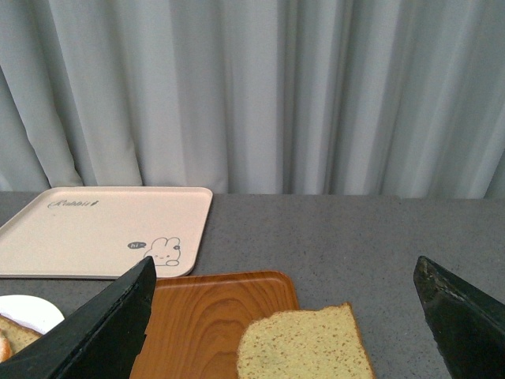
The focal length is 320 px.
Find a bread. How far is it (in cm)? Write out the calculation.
Position in the image: (292, 343)
Edges: (241, 340), (361, 340)
Size in pixels = 361 − 241 = 120 px
Actual size ≈ 13.7 cm
Depth = focal length × actual size ÷ size in pixels = 320 × 13.7 ÷ 120 = 36.5 cm
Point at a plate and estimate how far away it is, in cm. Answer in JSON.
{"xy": [34, 312], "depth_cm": 40.1}
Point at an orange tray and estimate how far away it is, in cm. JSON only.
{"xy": [202, 315], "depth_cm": 42.4}
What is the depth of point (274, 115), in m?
0.61
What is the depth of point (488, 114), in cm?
60.7
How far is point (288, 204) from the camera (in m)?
0.67
